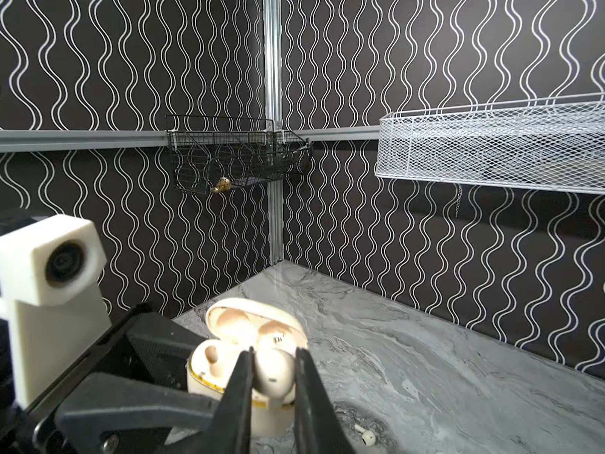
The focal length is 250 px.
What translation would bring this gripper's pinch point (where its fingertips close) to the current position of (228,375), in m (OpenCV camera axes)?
(-0.022, 0.016, 0.021)

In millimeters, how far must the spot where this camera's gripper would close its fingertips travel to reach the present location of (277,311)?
36

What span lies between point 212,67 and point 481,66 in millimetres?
579

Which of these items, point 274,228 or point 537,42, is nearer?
point 537,42

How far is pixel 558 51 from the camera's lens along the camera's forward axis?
18.46 inches

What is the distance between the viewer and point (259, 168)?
712mm

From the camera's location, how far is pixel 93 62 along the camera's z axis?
1.333ft

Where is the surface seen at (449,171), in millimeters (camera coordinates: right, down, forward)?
(246, -89, 461)

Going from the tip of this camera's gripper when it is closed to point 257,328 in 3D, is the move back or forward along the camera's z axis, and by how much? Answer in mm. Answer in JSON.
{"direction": "forward", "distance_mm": 33}

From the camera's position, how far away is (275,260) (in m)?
0.929

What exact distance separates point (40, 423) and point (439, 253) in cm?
69.1

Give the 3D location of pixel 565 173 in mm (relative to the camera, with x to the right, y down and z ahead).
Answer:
(354, -69, 389)

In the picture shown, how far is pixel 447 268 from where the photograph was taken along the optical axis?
636 millimetres

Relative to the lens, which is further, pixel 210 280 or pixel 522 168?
pixel 210 280

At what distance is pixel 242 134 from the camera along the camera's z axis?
70.2 centimetres

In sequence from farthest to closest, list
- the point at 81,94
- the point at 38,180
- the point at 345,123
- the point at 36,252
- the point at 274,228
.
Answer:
1. the point at 274,228
2. the point at 345,123
3. the point at 81,94
4. the point at 38,180
5. the point at 36,252

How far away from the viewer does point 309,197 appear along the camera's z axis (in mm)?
822

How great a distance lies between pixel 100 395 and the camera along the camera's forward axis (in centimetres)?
10.7

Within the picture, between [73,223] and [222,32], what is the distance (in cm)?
68.6

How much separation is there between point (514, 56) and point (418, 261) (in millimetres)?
416

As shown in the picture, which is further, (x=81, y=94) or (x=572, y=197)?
(x=572, y=197)

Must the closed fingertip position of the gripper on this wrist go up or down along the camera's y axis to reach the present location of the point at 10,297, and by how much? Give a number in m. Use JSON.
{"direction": "up", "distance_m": 0.020}

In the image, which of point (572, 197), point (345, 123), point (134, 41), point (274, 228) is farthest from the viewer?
point (274, 228)

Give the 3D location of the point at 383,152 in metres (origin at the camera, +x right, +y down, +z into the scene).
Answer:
(0.157, -0.140, 0.525)

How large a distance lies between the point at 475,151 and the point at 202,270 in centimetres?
65.8

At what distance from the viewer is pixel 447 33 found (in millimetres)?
541

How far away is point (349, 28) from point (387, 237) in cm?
50.5
